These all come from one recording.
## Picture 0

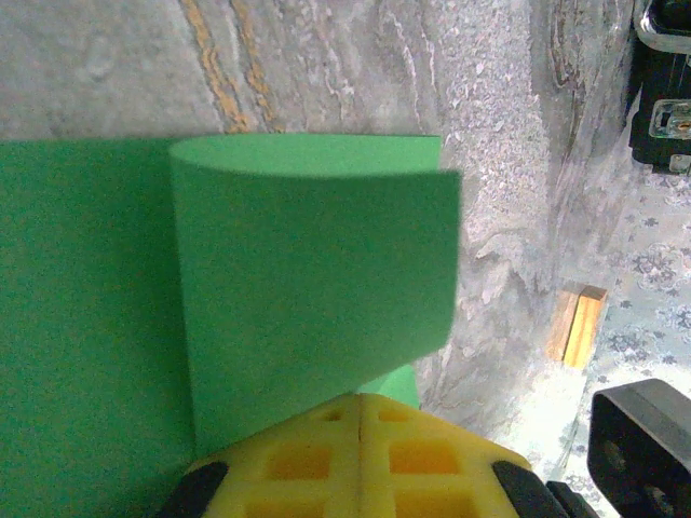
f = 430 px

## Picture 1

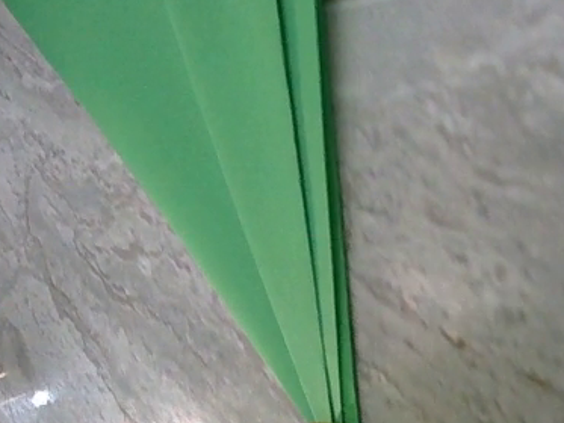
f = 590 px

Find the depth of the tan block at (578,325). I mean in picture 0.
Roughly 32.5 centimetres.

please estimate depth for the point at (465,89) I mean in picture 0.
Depth: 10.2 centimetres.

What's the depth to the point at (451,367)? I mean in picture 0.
14.3 centimetres.

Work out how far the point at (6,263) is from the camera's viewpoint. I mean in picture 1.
It's 18.6 centimetres away.

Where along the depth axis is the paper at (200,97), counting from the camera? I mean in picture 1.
I'd say 9.8 centimetres.

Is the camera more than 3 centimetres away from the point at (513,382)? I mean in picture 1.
Yes.

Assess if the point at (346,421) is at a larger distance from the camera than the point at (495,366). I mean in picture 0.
No.

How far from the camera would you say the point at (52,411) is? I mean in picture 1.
The camera is 18.1 centimetres from the point at (52,411).

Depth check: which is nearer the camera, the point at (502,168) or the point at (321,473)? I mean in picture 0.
The nearer one is the point at (321,473).

